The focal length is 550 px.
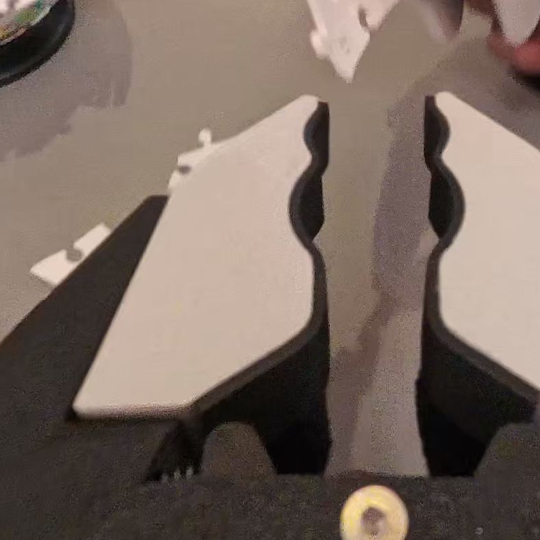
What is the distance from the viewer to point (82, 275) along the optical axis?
0.088 m

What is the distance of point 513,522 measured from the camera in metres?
0.052

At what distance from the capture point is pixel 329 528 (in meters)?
0.055

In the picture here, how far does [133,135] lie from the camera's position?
25.2 centimetres

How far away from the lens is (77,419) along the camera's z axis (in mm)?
73
